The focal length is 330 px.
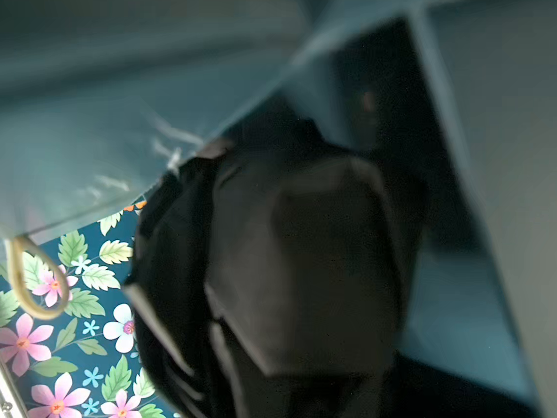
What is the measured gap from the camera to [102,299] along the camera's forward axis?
63.4 cm

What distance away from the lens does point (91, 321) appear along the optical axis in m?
0.62

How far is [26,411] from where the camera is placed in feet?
1.76

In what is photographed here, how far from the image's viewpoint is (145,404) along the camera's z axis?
63.6cm

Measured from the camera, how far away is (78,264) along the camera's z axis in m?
0.63

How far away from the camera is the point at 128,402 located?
2.042ft

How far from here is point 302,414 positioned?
0.07m

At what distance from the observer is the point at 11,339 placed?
0.55 meters

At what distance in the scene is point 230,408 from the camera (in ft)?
0.21
